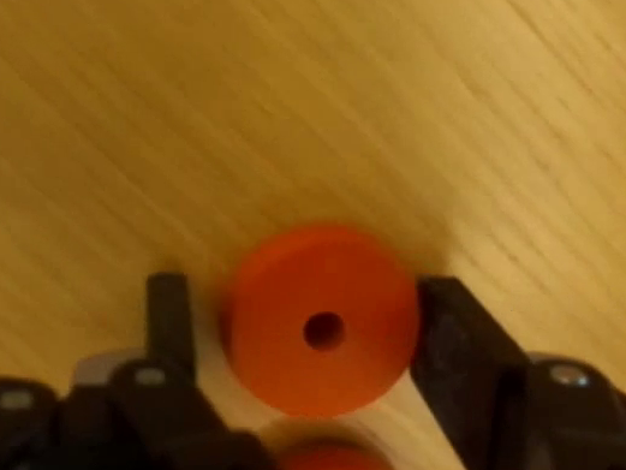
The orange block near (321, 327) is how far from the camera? 16.9 centimeters
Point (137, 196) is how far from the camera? 15.8 centimeters
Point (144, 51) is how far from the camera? 15.0 centimeters
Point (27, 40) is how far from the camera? 14.5 centimeters
